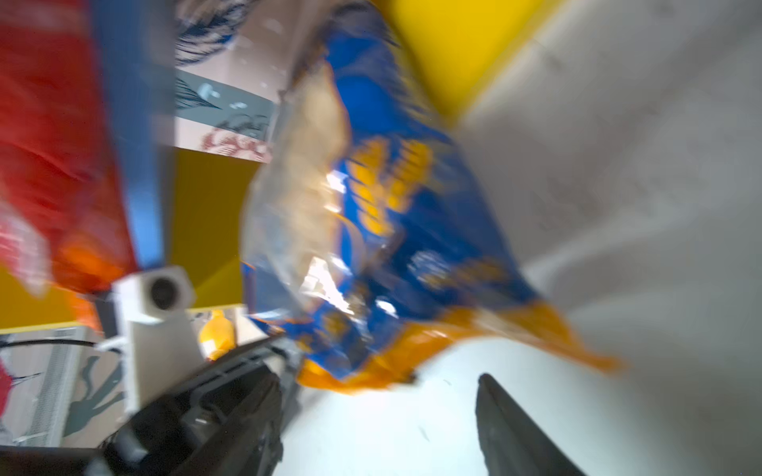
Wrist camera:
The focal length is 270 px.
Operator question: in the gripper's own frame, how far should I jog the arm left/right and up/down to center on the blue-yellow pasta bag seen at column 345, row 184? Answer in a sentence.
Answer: The gripper should go 1.2 centimeters to the left and 5.7 centimeters up.
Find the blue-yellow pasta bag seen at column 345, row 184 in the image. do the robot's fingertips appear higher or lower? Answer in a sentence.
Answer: The robot's fingertips are lower in the image.
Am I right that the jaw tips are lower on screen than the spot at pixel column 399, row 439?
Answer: No.
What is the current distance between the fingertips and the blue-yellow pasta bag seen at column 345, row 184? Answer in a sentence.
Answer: The straight-line distance between the gripper tips and the blue-yellow pasta bag seen at column 345, row 184 is 7.1 centimeters.
